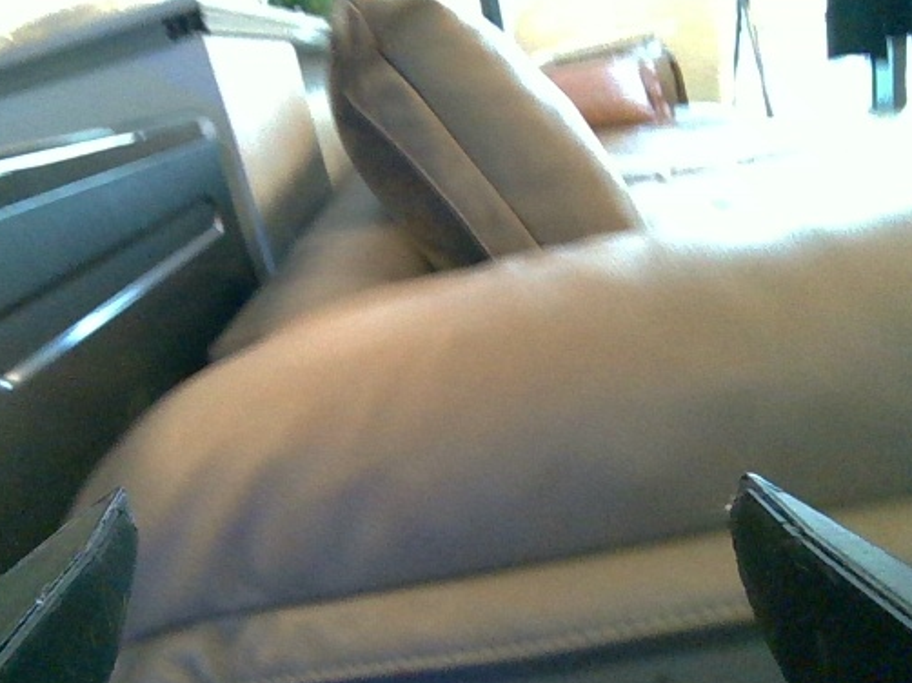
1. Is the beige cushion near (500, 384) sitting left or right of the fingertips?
Right
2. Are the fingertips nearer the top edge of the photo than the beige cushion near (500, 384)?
No
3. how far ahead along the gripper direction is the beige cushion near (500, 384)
Approximately 152 mm
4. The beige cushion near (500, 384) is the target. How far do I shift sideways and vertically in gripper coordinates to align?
46 mm to the right, then 82 mm down
